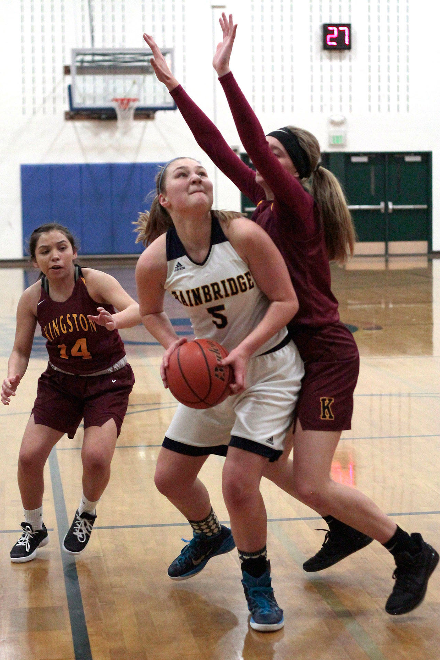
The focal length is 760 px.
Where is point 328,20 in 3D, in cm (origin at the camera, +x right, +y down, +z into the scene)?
(227, -649, 1595)

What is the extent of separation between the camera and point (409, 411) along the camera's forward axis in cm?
471

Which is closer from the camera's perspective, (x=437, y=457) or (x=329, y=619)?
(x=329, y=619)

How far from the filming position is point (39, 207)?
51.8ft

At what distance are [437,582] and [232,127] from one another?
14.1 meters

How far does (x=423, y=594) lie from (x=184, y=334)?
197 inches

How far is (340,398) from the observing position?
237 centimetres

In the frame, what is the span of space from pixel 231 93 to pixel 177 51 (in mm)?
14239

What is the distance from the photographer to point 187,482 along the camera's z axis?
2.48 m

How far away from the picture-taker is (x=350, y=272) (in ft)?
46.9

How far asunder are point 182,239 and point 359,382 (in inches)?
131

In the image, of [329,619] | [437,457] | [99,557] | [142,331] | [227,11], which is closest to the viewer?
[329,619]

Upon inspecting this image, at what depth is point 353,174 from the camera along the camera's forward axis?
54.6 ft

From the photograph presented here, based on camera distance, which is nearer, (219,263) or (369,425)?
(219,263)

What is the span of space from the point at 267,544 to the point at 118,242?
13.6 m

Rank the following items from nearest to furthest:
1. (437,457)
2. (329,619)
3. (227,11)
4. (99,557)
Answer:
1. (329,619)
2. (99,557)
3. (437,457)
4. (227,11)

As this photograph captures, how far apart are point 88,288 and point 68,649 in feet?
4.41

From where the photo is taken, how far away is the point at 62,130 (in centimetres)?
1561

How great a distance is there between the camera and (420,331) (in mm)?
7672

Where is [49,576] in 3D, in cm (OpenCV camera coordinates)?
(-59, 86, 265)

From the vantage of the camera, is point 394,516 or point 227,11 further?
point 227,11

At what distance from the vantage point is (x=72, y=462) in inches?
152

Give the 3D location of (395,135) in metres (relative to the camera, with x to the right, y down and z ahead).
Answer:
(3.79, -4.19, 16.44)
